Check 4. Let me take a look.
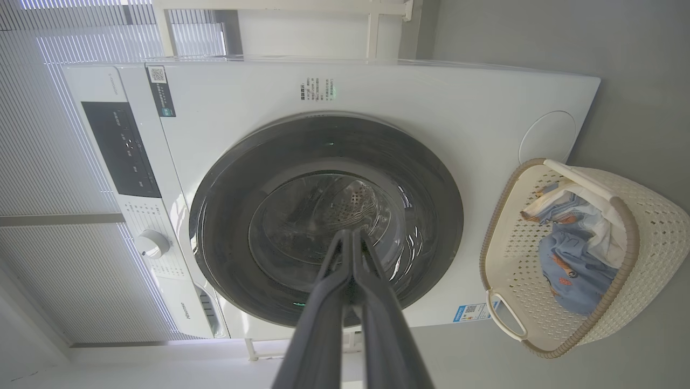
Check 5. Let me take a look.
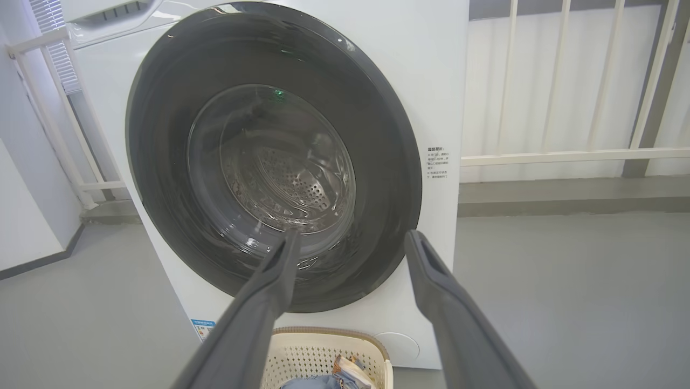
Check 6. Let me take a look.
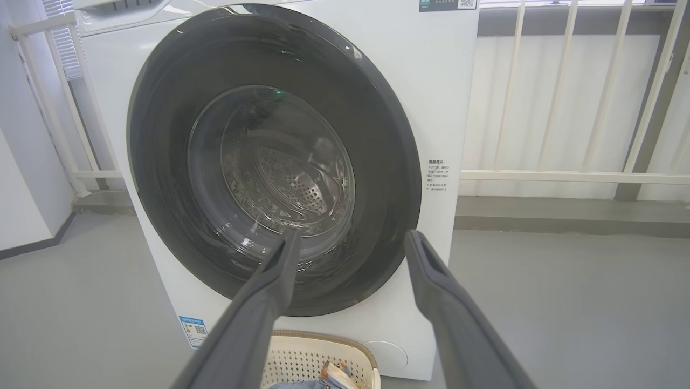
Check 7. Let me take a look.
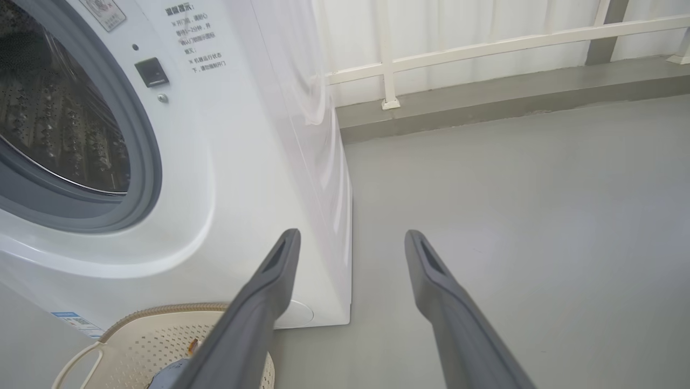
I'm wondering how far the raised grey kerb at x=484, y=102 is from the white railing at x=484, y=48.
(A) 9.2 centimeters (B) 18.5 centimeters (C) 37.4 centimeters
(B) 18.5 centimeters
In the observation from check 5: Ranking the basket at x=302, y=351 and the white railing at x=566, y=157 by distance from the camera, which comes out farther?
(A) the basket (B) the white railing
(B) the white railing
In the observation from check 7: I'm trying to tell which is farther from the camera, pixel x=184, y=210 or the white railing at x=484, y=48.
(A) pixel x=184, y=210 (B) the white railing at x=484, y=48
(B) the white railing at x=484, y=48
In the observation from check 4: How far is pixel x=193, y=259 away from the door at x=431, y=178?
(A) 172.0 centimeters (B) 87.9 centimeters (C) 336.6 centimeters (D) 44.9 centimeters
(D) 44.9 centimeters
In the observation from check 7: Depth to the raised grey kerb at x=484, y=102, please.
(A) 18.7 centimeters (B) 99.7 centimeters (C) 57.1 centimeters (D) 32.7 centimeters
(B) 99.7 centimeters
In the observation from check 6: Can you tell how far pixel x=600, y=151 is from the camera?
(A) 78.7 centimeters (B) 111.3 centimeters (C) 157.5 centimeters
(B) 111.3 centimeters
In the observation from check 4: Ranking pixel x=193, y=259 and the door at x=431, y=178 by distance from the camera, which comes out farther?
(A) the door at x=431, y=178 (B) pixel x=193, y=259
(B) pixel x=193, y=259
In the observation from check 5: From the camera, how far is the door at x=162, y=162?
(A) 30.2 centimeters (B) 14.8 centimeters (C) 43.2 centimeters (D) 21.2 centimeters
(C) 43.2 centimeters
